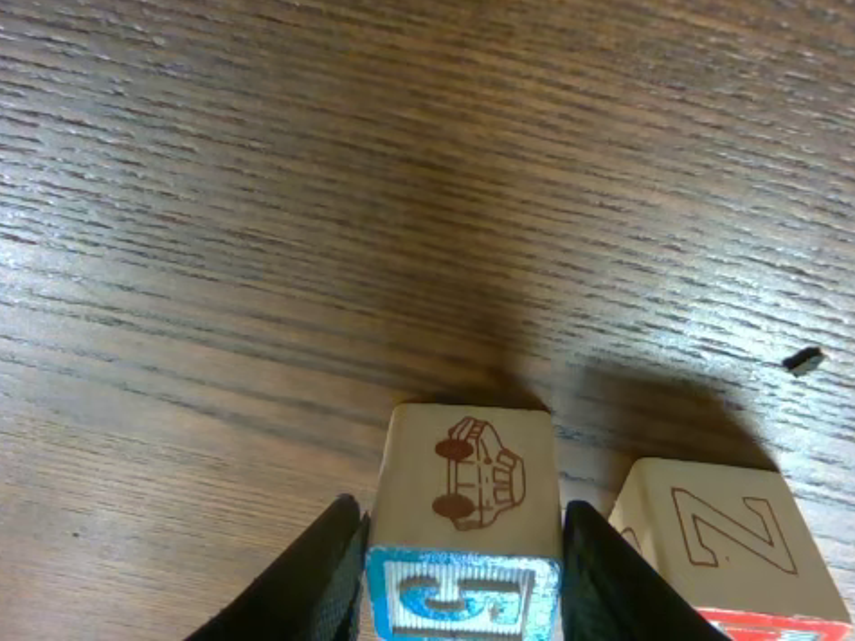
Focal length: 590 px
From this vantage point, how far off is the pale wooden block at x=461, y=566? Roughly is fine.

8 centimetres

